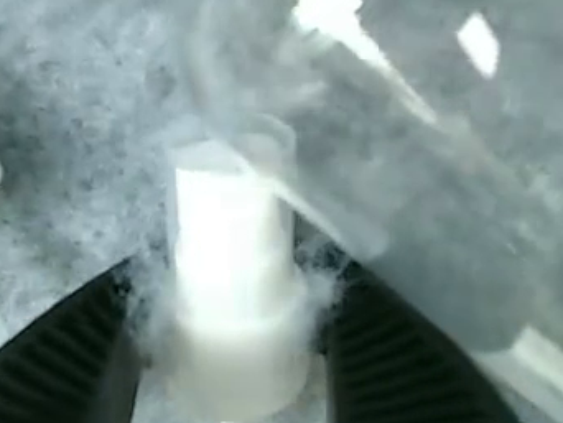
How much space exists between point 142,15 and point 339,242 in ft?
0.153

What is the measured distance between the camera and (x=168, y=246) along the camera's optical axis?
0.386 feet

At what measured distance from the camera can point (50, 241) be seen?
0.385 ft

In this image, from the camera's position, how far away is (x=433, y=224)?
0.119m

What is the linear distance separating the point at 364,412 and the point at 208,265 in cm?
2.9

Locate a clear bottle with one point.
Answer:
[442, 50]

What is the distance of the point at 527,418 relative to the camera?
14.7 cm

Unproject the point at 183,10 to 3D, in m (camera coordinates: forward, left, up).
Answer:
(0.097, 0.013, 0.027)

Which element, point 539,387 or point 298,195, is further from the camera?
point 539,387

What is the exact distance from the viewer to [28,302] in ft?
0.407

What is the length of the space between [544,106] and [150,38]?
0.056 meters

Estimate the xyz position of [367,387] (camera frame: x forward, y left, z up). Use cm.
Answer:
(10.1, -1.1, -2.3)

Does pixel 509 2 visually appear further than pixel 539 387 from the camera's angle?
No

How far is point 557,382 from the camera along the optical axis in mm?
142

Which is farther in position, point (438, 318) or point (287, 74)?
point (438, 318)

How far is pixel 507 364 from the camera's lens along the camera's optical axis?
138 mm

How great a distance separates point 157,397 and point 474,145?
0.073m

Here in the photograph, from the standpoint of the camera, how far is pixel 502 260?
124 mm
